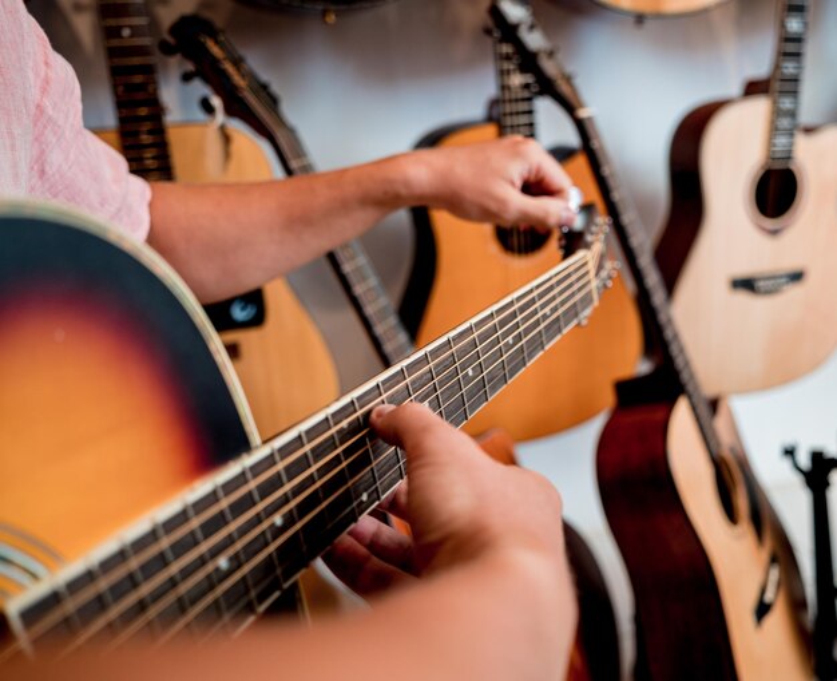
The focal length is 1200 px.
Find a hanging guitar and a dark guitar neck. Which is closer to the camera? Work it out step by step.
Hanging guitar: at (510, 264), depth: about 177.5 cm
Dark guitar neck: at (293, 162), depth: about 154.7 cm
Compare the depths: 154.7 < 177.5
Closer to the camera: dark guitar neck
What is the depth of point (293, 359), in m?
1.66
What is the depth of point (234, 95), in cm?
150.6
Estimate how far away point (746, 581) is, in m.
1.70
